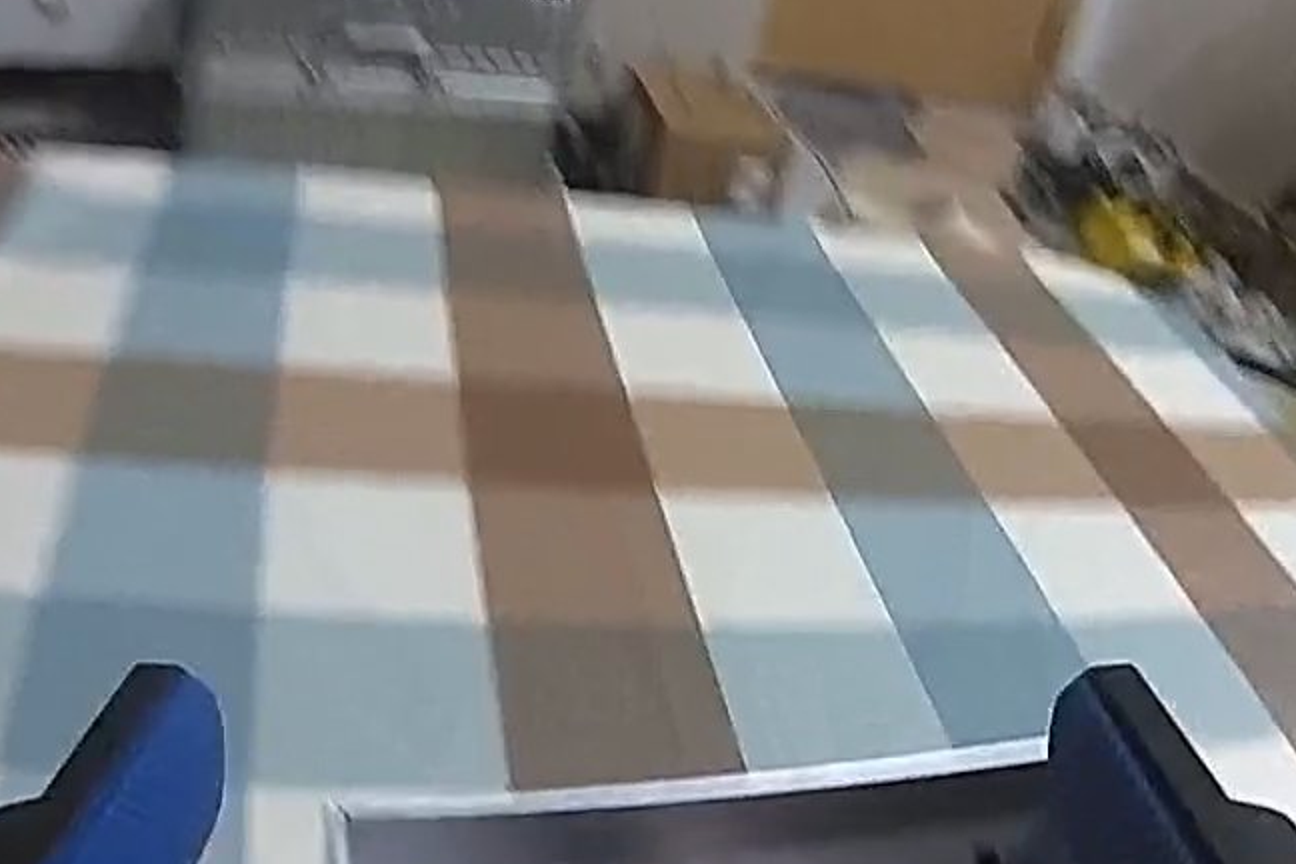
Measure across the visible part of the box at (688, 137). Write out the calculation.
True span ≈ 19.9 cm
Endpoints: (631, 137), (787, 137)
Span in the image = 787 - 631 = 156 px
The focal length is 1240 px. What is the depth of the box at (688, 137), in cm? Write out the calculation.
Depth = focal length × true span / span in the image = 1240 × 19.9 / 156 = 158.2 cm
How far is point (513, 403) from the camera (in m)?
0.44
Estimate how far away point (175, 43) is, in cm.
155.9
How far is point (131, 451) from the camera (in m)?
0.37
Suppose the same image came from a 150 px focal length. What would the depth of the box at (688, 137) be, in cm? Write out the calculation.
Depth = focal length × true span / span in the image = 150 × 19.9 / 156 = 19.1 cm
